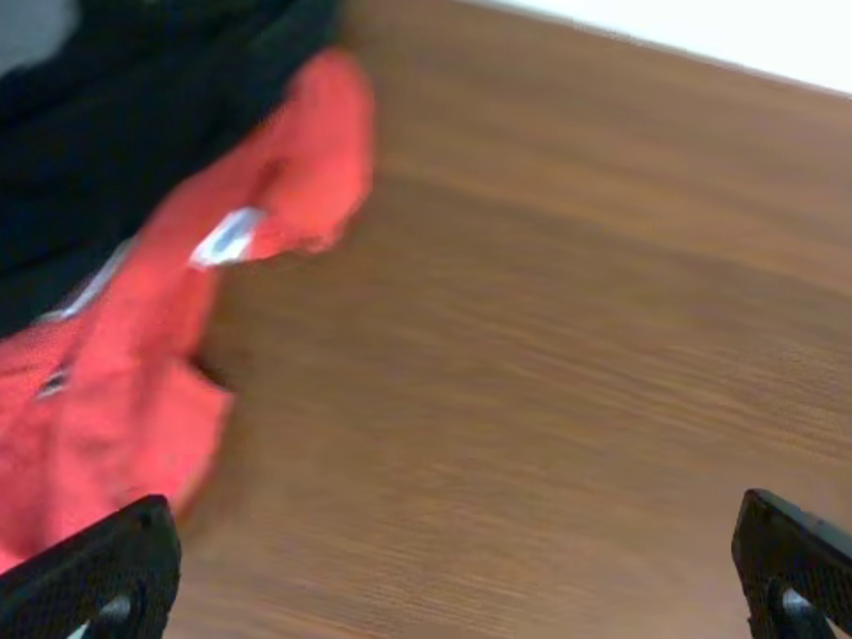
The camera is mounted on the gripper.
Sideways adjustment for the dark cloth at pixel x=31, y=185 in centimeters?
Roughly 21.7 centimeters to the left.
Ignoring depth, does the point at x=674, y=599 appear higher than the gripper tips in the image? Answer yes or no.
No.
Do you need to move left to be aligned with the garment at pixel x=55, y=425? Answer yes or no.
yes
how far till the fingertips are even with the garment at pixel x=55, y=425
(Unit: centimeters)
Something like 12.5 centimeters.
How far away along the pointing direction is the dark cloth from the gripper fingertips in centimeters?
21.7 centimeters forward.
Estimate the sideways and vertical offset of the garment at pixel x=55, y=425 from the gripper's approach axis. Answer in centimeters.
Move 17.0 centimeters to the left and 7.3 centimeters down.
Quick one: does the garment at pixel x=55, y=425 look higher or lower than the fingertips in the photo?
In the photo, the garment at pixel x=55, y=425 appears higher than the fingertips.
